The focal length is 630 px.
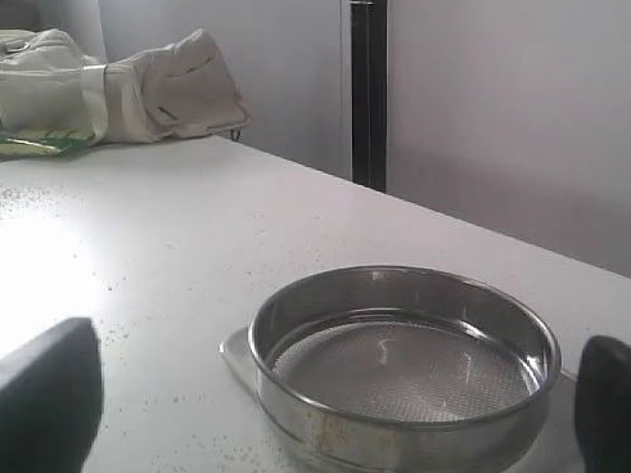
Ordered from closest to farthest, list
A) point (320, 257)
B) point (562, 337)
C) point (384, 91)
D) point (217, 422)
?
point (217, 422) < point (562, 337) < point (320, 257) < point (384, 91)

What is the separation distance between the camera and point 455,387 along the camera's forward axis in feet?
1.557

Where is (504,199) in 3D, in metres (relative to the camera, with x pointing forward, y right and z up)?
(1.310, 0.396, 0.077)

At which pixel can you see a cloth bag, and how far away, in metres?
[116, 89], 1.178 metres

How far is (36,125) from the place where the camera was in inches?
48.52

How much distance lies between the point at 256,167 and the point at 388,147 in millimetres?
538

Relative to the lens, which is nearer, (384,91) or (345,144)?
(384,91)

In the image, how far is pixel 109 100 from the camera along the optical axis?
3.884 feet

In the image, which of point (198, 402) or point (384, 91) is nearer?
point (198, 402)

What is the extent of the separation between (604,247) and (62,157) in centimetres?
100.8

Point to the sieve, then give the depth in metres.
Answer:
(404, 370), 0.504 metres

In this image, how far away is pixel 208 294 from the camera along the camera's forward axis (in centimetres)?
64.3

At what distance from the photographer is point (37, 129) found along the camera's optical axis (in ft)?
4.050

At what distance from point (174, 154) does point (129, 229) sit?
358 millimetres

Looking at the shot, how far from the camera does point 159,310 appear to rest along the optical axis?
2.021 ft

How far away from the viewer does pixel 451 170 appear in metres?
1.386

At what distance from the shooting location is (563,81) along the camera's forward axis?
1132 mm

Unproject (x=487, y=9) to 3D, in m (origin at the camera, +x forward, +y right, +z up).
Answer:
(1.192, 0.332, 0.437)

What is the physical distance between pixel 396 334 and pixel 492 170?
843 mm
